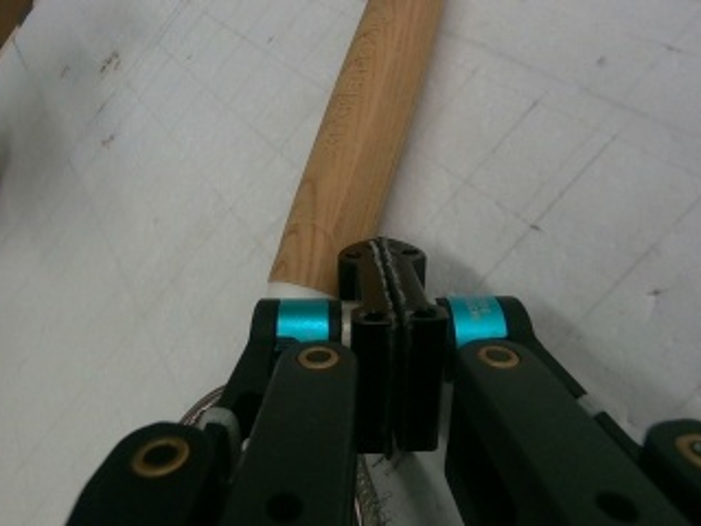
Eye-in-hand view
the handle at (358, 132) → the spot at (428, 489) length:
7.9 cm.
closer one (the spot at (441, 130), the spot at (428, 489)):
The spot at (428, 489).
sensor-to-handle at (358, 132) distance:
11.6 cm.
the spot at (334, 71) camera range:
14.6 cm.
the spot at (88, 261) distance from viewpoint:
18.5 cm.
